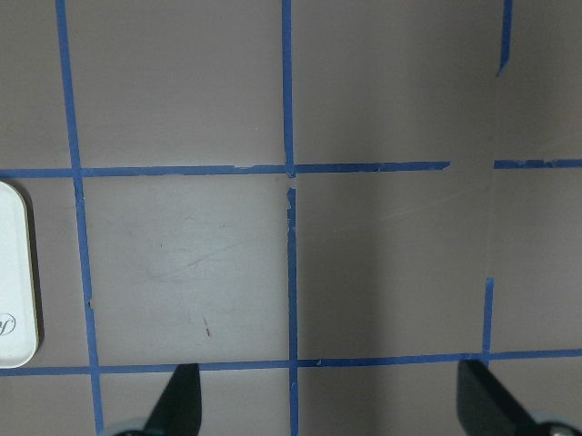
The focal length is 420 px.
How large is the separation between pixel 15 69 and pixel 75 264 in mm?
224

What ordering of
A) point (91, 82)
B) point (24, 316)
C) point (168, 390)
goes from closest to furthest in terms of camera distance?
point (168, 390), point (91, 82), point (24, 316)

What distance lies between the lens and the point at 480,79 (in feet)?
1.562

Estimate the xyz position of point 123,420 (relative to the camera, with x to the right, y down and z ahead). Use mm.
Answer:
(-212, 250, 524)

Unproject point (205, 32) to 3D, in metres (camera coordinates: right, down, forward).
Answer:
(-0.096, -0.204, 0.457)

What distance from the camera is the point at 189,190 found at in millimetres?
483

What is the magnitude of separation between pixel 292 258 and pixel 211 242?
9.7 centimetres

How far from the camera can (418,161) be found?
1.601 ft

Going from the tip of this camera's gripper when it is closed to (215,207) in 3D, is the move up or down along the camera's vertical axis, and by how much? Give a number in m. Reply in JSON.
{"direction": "up", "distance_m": 0.072}

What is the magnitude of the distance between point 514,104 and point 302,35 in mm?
253

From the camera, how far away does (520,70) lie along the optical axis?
476mm

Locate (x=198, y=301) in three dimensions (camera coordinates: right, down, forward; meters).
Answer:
(-0.113, 0.097, 0.504)

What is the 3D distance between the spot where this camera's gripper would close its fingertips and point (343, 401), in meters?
0.411

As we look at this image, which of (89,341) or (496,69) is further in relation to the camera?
(89,341)

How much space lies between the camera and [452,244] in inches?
19.87

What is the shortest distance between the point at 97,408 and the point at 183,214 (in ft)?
0.878

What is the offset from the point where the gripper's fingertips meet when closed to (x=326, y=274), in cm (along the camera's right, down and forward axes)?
(2.8, 0.8, 34.5)

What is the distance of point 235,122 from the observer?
47.3cm

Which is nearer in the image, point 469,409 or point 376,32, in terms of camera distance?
point 469,409

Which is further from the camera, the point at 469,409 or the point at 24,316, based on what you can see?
the point at 24,316

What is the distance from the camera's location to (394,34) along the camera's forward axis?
1.526 feet

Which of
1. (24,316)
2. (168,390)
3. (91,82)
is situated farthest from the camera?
(24,316)

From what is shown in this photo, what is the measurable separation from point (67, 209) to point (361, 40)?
382 millimetres

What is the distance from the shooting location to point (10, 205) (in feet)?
1.555

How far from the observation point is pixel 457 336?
0.523 m

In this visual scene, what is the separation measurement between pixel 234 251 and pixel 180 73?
20.8 cm

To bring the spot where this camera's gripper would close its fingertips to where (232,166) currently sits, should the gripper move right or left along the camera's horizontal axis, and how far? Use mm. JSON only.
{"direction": "left", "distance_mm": 82}
